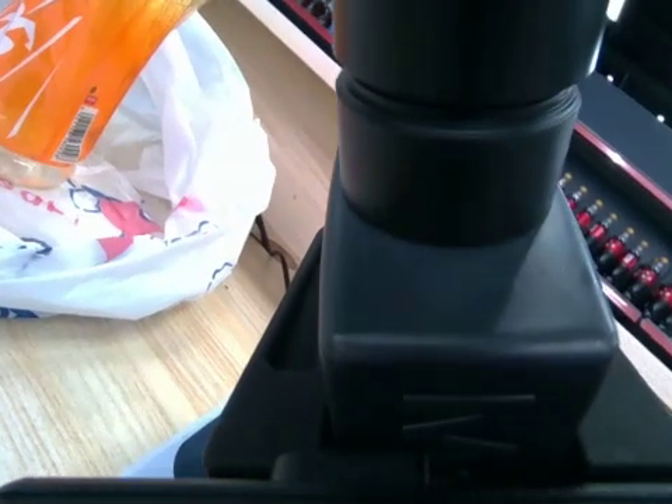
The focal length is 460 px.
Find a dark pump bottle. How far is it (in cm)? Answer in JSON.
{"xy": [639, 293], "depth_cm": 166.5}
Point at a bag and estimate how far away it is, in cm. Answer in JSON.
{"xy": [114, 245], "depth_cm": 19.6}
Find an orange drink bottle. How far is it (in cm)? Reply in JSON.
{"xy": [38, 77], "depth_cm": 21.9}
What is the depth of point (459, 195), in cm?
6.1
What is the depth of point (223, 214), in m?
0.283
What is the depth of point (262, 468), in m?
0.064
